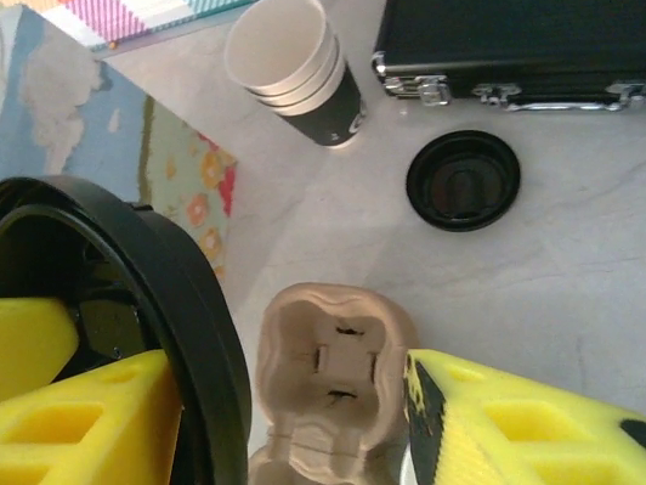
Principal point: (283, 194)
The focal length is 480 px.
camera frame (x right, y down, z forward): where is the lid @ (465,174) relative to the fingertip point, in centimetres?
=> (15.3, -5.2, 30.9)
